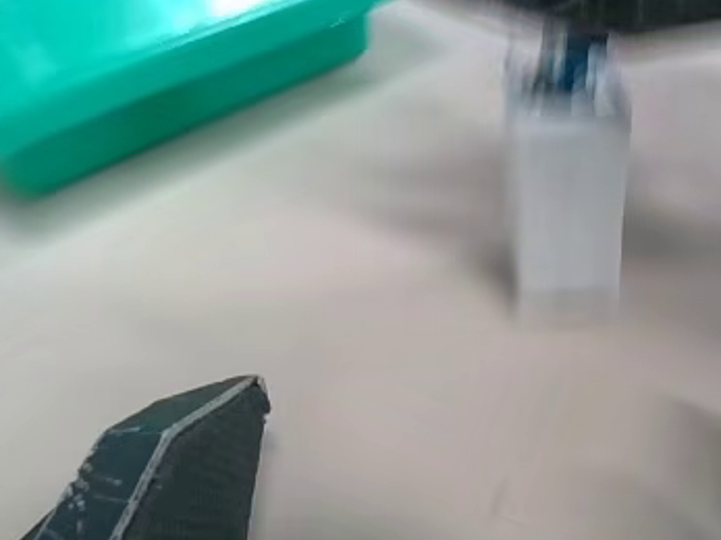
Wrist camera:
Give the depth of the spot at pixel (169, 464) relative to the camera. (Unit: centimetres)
7.2
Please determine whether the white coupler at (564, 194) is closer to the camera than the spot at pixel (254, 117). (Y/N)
Y
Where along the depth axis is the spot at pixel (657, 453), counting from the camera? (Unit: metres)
0.108
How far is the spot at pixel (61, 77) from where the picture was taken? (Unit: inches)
6.2
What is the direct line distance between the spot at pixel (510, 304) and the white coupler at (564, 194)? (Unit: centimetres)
2.1
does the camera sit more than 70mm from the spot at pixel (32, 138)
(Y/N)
Y
